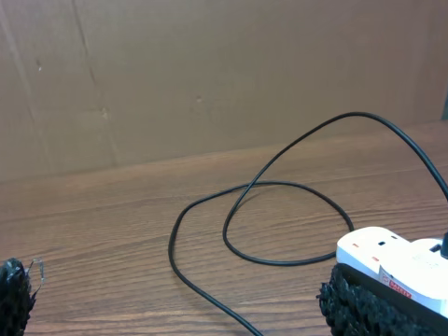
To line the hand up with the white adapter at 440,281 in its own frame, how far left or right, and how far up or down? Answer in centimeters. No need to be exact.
right: 19, down: 10
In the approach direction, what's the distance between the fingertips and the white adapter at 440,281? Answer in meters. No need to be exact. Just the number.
0.10
